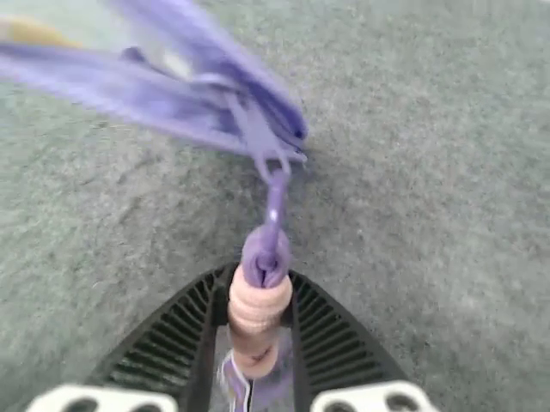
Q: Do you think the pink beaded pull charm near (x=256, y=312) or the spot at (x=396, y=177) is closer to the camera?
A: The pink beaded pull charm near (x=256, y=312)
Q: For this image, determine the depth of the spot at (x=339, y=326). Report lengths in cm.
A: About 9.9 centimeters
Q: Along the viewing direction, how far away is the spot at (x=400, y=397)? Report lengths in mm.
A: About 74 millimeters
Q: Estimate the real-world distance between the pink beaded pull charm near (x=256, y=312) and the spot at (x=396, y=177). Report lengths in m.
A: About 0.185 meters
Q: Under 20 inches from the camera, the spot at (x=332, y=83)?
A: Yes
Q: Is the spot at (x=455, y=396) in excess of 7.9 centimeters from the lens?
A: Yes
